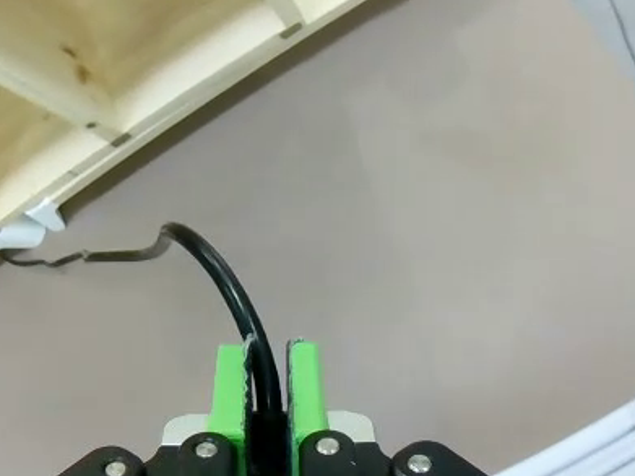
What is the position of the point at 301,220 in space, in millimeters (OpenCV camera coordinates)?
(-14, -16, 529)

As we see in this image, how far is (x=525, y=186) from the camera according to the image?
47.4 centimetres

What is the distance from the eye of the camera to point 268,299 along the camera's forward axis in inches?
20.60

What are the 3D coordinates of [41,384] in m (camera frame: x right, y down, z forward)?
(-0.297, 0.162, 0.579)

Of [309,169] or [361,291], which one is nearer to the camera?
[361,291]

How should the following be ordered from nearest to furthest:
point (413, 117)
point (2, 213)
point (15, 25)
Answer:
point (15, 25), point (413, 117), point (2, 213)

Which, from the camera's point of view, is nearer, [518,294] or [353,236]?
[518,294]

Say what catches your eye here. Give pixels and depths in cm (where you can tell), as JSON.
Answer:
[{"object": "white clip", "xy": [28, 226], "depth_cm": 58.3}, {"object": "cable", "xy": [223, 275]}, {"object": "desk", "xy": [465, 177], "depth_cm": 49.2}]

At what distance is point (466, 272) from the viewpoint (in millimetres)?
477

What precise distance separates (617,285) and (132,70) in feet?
1.560

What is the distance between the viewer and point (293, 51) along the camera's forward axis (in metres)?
0.563

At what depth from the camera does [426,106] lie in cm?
51.3

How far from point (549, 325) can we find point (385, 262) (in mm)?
148

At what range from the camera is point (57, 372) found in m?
0.576

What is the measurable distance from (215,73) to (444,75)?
207 millimetres

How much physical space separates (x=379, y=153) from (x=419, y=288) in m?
0.124

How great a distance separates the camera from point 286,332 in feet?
1.678

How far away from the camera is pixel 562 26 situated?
0.487 m
